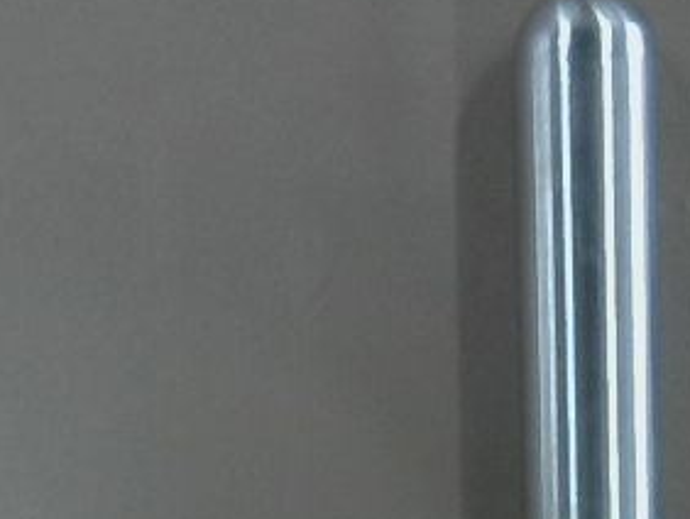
Operator: Checking: how far is the spot at (15, 270) from the spot at (444, 1)? Report lengths in millimetres. Leave out the unit.
Robot: 95
Operator: Estimate the distance between the camera and the spot at (15, 270). Report lengths in millimetres. Leave out the unit.
Robot: 221
Operator: In this image, is the spot at (382, 351) over 90 millimeters away from the camera? (yes/no)
Robot: Yes
Operator: Depth to the spot at (326, 493), please. Report lengths in millimetres. Leave out the unit.
Robot: 218
Operator: Give me the depth of the spot at (444, 1). Report lengths in millimetres. Leave out the unit.
Robot: 207
Operator: Give the depth of the spot at (510, 197) relative to the camera. Report lengths in millimetres. Leave out the unit.
Robot: 209
